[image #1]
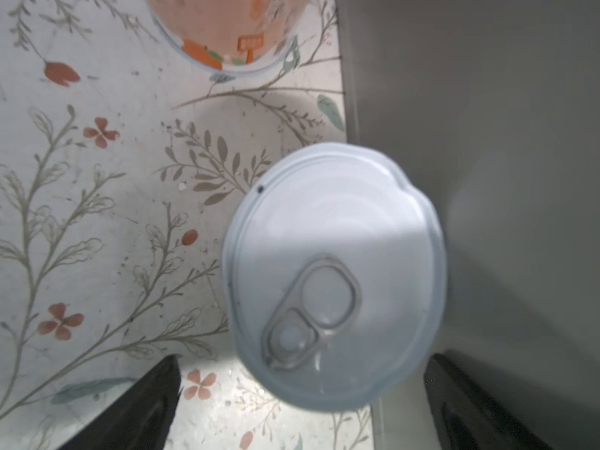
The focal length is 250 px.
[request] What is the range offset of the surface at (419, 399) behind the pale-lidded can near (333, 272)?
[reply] 3.5 centimeters
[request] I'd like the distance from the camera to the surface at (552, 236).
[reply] 6.2 centimeters
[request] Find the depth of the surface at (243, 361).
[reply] 6.8 centimeters
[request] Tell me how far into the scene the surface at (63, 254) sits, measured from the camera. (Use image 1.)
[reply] 10.6 centimeters
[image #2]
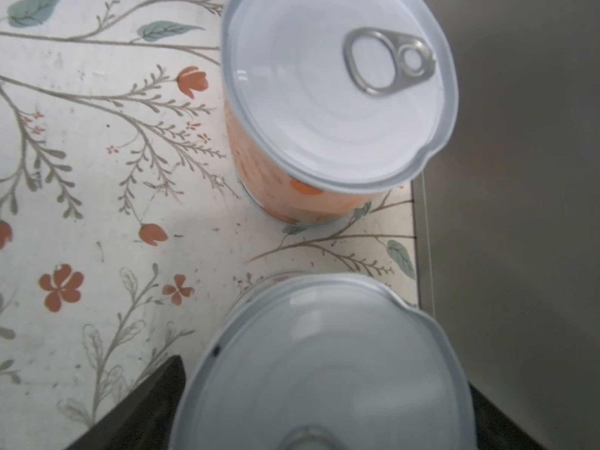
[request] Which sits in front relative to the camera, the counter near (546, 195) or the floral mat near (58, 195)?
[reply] The counter
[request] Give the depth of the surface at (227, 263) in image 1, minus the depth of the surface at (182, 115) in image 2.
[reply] -5.8 centimeters
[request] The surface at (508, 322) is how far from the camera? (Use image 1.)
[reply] 7.4 centimeters
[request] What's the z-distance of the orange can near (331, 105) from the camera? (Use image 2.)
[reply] 7.5 centimeters
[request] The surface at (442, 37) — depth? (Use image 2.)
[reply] 8.4 centimeters
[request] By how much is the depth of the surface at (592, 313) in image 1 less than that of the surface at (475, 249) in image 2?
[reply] 4.6 centimeters
